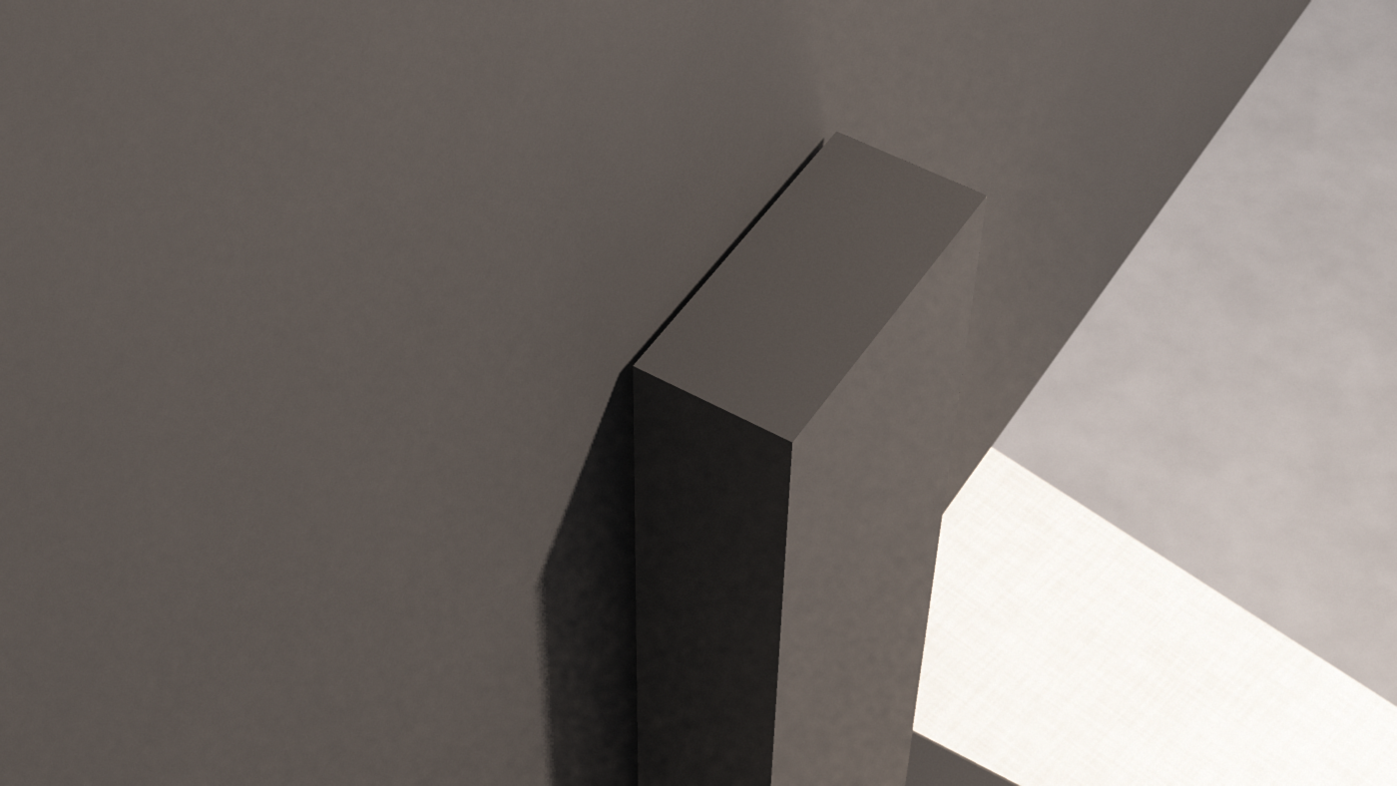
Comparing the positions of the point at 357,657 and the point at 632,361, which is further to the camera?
the point at 632,361

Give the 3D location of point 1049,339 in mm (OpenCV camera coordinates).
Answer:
(77, -12, 542)

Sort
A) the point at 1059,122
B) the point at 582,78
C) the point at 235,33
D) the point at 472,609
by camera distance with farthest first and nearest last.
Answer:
the point at 1059,122, the point at 472,609, the point at 582,78, the point at 235,33

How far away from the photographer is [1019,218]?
47.9cm

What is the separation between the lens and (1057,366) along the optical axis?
6.399 ft

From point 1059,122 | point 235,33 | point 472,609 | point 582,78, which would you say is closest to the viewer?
point 235,33

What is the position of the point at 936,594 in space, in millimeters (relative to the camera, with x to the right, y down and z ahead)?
(63, 54, 657)

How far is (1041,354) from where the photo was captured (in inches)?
21.31

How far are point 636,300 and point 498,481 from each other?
0.033 metres

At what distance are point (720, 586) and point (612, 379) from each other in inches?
1.63

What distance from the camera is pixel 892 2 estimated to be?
1.207ft

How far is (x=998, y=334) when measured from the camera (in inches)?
19.77

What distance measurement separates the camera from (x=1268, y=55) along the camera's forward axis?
0.619 metres

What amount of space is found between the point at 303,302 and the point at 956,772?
1.261ft

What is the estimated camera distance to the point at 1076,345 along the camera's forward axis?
196.5cm

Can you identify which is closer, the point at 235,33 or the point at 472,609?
the point at 235,33

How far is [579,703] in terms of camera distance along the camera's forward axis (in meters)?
0.376

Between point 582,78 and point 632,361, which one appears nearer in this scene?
point 582,78

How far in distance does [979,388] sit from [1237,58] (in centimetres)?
13.4

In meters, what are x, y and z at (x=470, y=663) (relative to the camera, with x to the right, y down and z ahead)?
(-0.031, 0.036, 0.332)

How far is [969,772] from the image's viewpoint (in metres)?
0.609

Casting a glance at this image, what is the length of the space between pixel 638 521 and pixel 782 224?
0.048 metres

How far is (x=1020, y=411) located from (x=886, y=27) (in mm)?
1567
